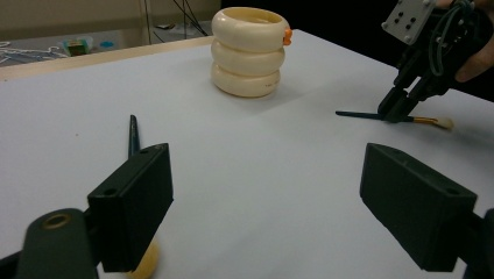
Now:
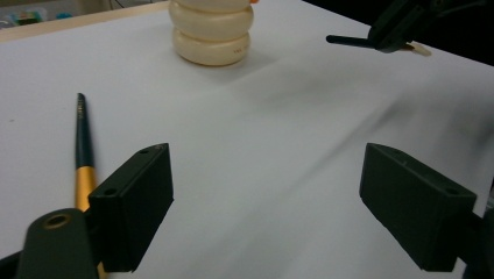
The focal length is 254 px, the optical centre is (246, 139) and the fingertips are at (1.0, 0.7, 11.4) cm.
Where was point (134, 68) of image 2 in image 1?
[177, 95]
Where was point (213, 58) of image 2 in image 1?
[246, 90]
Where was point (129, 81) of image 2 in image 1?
[173, 107]
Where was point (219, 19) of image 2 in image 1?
[254, 57]
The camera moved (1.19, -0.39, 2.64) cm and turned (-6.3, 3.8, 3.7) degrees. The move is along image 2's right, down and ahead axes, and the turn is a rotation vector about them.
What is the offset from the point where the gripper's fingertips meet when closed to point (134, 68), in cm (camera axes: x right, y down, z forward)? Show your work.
Match in image 1: (177, 95)
Lens distortion: small
Corrected for the turn = (177, 95) rotated by (6.3, -3.8, -3.7) degrees = (153, 70)
Parallax in x = 153 - 134 = 19 px
Pixels from centre = 153 - 246 = -93 px
Depth = (focal length * move right - pixels from centre * move ahead) / parallax = (254 * 1.19 - (-93) * 2.64) / 19 = (302.26 - (-245.52)) / 19 = 547.78 / 19 = 28.8 cm
Right of the camera: about -12.8 cm
Down from the camera: about -8.2 cm
Offset = (right, down, depth) - fingertips = (-12.8, -8.2, 28.8) - (1.0, 0.7, 11.4) = (-13.8, -8.9, 17.4) cm
Would the fingertips close on that exact spot? no
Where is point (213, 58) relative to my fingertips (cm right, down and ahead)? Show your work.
Match in image 1: (246, 90)
Lens distortion: small
Corrected for the turn = (246, 90) rotated by (6.3, -3.8, -3.7) degrees = (225, 61)
Parallax in x = 225 - 213 = 12 px
Pixels from centre = 225 - 246 = -21 px
Depth = (focal length * move right - pixels from centre * move ahead) / parallax = (254 * 1.19 - (-21) * 2.64) / 12 = (302.26 - (-55.44)) / 12 = 357.7 / 12 = 29.8 cm
Right of the camera = (x - centre x) * depth / focal length = (213 - 246) * 29.8 / 254 = -3.9 cm
Down from the camera = (y - centre y) * depth / focal length = (58 - 139) * 29.8 / 254 = -9.5 cm
Offset = (right, down, depth) - fingertips = (-3.9, -9.5, 29.8) - (1.0, 0.7, 11.4) = (-4.9, -10.2, 18.4) cm
Would the fingertips close on that exact spot? no
